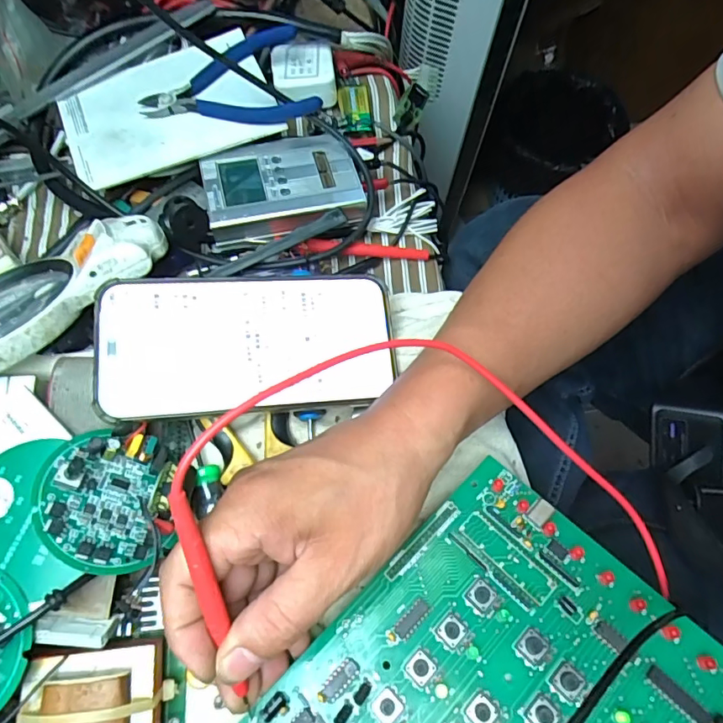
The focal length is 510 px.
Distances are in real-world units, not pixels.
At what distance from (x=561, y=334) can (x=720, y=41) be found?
121.7 cm

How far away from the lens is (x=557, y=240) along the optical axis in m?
0.285

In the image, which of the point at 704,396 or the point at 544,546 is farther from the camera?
the point at 704,396

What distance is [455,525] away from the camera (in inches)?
10.55

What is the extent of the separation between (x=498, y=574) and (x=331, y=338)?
0.153 meters

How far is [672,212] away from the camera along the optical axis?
28.9 centimetres

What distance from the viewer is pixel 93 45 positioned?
35.7cm

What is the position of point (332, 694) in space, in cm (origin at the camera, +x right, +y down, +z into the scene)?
(-1.3, 15.2, 23.2)

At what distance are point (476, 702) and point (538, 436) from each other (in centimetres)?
18.9

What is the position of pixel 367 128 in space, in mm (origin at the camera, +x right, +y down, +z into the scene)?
(5, -176, 385)

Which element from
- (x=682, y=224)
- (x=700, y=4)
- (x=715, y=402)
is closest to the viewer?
(x=682, y=224)

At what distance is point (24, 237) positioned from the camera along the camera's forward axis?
0.357 metres

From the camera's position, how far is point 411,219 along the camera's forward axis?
0.372 metres

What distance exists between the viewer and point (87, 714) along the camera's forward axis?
226 mm

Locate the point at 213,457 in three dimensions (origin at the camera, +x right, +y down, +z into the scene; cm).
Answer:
(-8.5, 5.5, 29.2)

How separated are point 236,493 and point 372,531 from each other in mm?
59

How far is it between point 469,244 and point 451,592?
25.2cm

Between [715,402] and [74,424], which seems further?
[715,402]

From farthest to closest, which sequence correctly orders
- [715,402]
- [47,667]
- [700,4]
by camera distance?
[700,4] > [715,402] > [47,667]

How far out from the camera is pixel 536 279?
27.9 cm

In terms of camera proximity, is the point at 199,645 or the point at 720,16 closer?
the point at 199,645

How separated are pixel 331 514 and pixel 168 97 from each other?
0.969 feet

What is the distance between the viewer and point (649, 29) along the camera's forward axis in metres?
1.045
